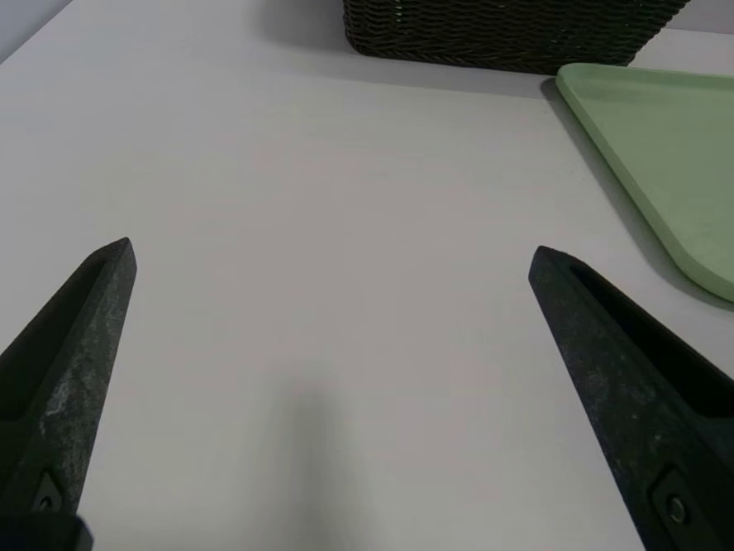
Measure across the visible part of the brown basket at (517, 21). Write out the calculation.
Actual span ≈ 24.0 cm
Opposite edges: (345, 23), (665, 23)
Apparent span = 665 - 345 = 320 px
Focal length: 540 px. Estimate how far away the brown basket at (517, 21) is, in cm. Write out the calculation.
Distance = focal length × actual span / apparent span = 540 × 24.0 / 320 = 40.5 cm
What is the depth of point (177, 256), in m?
0.26
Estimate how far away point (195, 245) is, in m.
0.26
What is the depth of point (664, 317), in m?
0.25
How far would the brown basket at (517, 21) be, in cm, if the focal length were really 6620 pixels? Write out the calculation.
Distance = focal length × actual span / apparent span = 6620 × 24.0 / 320 = 496.5 cm
